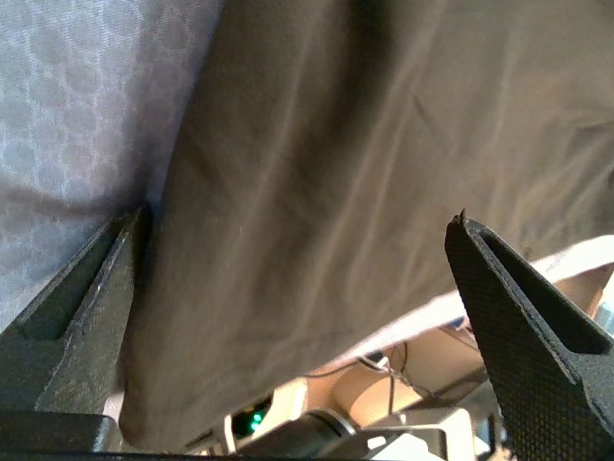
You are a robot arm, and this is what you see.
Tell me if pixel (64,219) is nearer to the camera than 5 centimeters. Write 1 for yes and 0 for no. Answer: 0
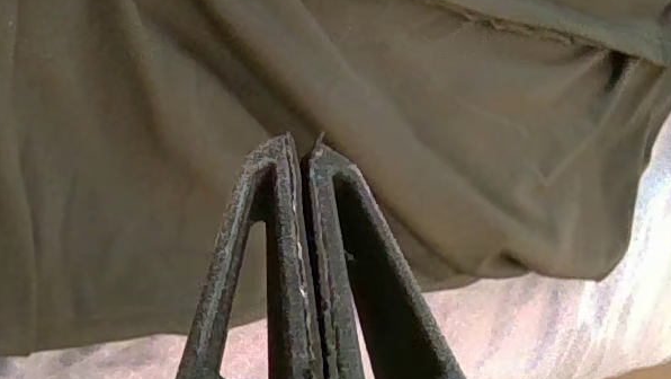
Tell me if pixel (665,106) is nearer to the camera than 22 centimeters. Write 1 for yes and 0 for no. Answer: 0
